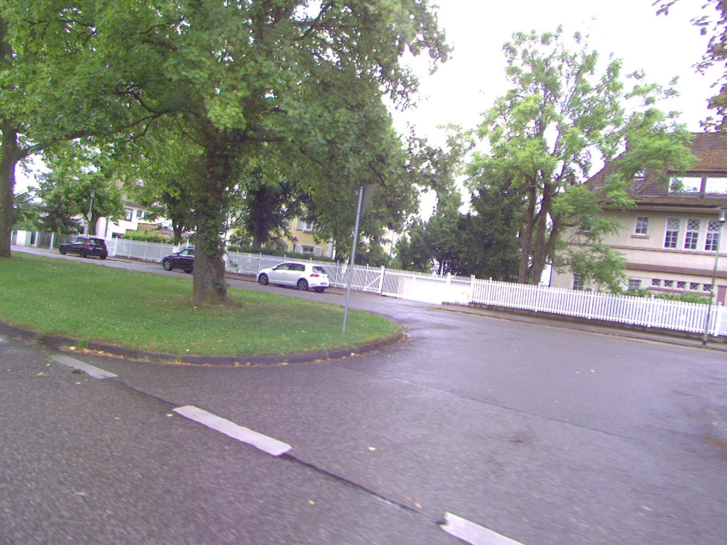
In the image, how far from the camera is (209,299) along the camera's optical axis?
10819 mm

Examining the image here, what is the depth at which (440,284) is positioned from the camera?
31.7 m

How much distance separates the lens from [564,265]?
24399mm

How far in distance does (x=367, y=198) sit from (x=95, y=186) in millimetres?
38664

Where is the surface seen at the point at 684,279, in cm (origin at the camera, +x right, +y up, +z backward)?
(1814, -43, -2570)

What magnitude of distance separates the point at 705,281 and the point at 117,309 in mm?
28932

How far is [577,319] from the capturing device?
2155 cm

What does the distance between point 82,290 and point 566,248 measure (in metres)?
23.6

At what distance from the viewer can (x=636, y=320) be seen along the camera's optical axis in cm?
2058

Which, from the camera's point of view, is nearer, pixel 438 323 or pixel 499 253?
pixel 438 323

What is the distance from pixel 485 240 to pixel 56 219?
4442 centimetres

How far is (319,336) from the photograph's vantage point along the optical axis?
28.6 ft

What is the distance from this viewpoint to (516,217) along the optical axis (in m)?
31.1

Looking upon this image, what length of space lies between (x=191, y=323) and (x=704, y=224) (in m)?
28.4

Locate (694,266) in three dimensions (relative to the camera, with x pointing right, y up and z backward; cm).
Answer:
(1869, 31, -2569)

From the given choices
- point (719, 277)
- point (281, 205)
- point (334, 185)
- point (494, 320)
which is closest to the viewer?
point (334, 185)

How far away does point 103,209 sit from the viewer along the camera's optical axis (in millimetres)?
40827

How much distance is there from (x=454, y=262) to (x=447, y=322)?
2210 centimetres

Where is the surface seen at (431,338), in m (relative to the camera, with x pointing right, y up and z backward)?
(1.71, -1.59, -11.24)

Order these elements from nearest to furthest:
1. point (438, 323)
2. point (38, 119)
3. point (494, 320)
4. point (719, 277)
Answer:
point (38, 119) < point (438, 323) < point (494, 320) < point (719, 277)

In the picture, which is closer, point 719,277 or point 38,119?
point 38,119

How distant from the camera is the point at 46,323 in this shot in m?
7.49

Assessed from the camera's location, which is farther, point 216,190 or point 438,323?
point 438,323
